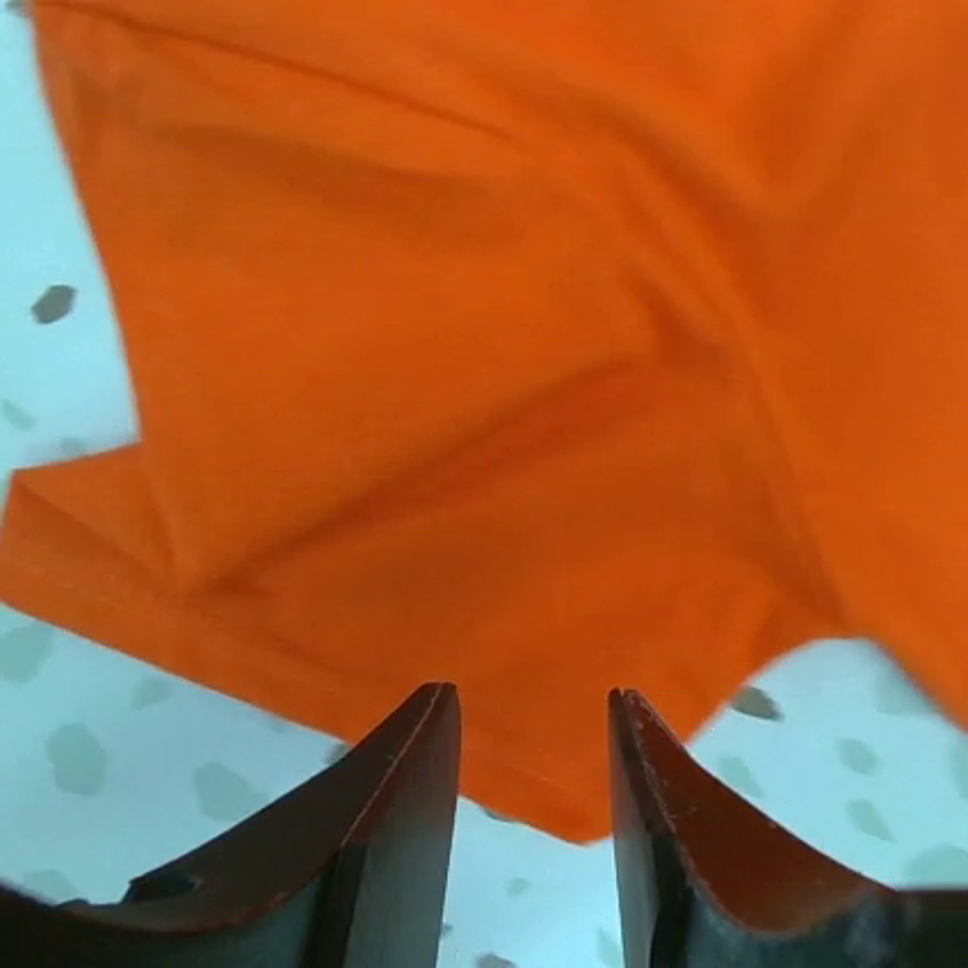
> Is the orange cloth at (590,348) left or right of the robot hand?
Right
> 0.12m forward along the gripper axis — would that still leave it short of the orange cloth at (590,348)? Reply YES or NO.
NO
